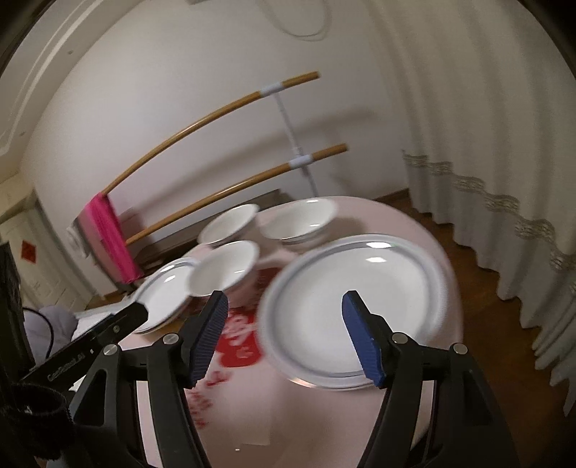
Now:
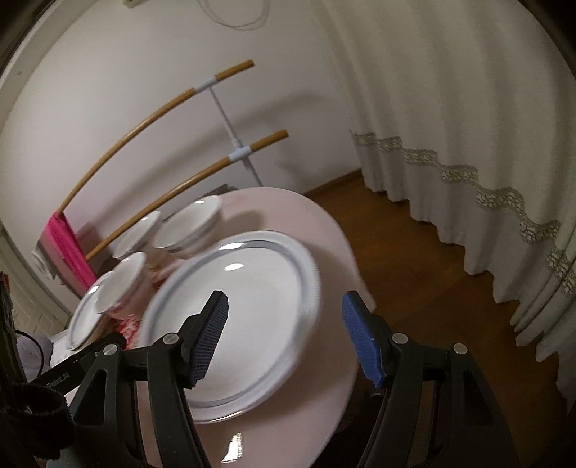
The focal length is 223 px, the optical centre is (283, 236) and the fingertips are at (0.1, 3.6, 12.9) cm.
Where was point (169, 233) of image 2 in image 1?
[278, 227]
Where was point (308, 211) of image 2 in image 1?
[403, 222]
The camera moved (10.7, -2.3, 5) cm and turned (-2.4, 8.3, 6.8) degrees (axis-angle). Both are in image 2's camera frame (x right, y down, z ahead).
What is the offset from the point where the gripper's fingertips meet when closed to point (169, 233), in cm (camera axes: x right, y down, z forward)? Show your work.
In image 1: (278, 227)
Lens distortion: too large to triangulate
Estimated depth ≈ 31.1 cm
Right of the camera ≈ -17.6 cm
Down from the camera ≈ -0.4 cm
Offset = (right, down, depth) − fingertips = (-17.6, -0.4, 31.1) − (0.1, 3.6, 12.9) = (-17.7, -4.0, 18.2) cm
Between the fingers? no
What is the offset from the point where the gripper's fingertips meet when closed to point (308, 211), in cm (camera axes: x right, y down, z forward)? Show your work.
In image 1: (403, 222)
Lens distortion: too large to triangulate
Estimated depth ≈ 29.2 cm
Right of the camera = (x − centre x) × depth / focal length = (308 − 283) × 29.2 / 223 = 3.3 cm
Down from the camera = (y − centre y) × depth / focal length = (211 − 236) × 29.2 / 223 = -3.3 cm
Offset = (right, down, depth) − fingertips = (3.3, -3.3, 29.2) − (0.1, 3.6, 12.9) = (3.2, -6.9, 16.3) cm
Between the fingers? no
